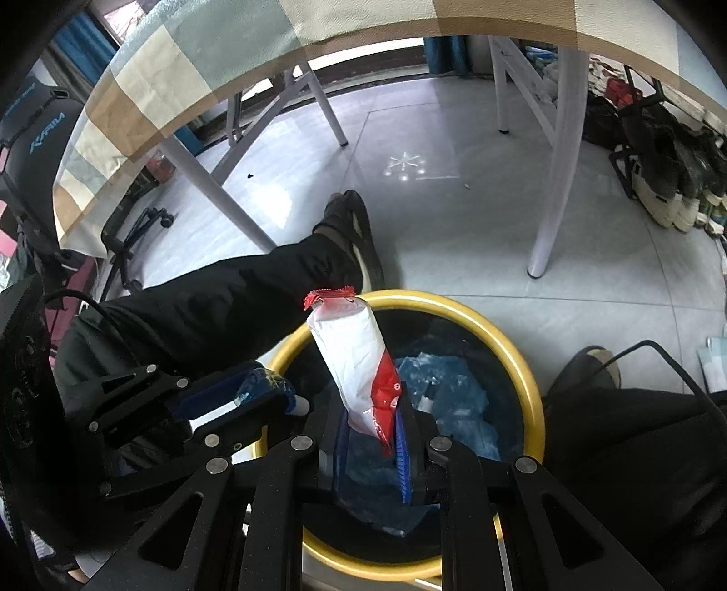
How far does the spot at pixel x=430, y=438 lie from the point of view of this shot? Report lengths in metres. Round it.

0.08m

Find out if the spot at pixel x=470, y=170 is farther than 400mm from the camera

yes

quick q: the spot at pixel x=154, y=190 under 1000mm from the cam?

no

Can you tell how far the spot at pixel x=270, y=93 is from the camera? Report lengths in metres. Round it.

1.25m

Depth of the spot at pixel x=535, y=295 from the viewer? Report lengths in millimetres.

427mm

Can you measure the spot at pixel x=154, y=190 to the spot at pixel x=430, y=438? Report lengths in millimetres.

2467mm

